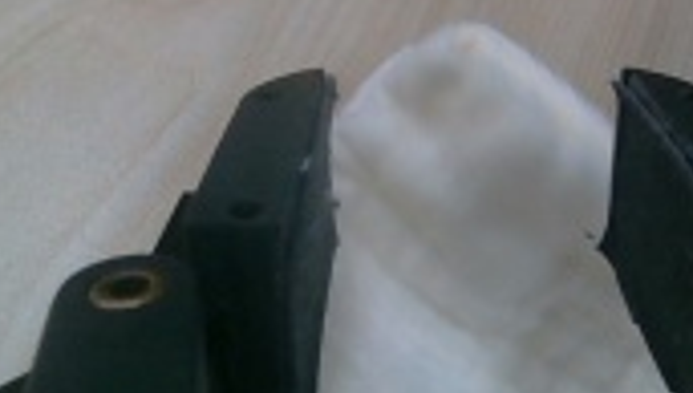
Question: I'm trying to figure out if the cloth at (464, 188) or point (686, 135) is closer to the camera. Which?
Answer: Point (686, 135)

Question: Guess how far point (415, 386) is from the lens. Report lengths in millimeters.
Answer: 157 mm

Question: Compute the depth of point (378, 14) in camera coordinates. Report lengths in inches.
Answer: 7.5 in

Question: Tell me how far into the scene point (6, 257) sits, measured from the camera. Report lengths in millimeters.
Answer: 144 mm

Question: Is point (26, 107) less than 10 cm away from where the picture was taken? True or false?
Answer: False

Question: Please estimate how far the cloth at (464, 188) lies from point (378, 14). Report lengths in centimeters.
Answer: 4.5 cm

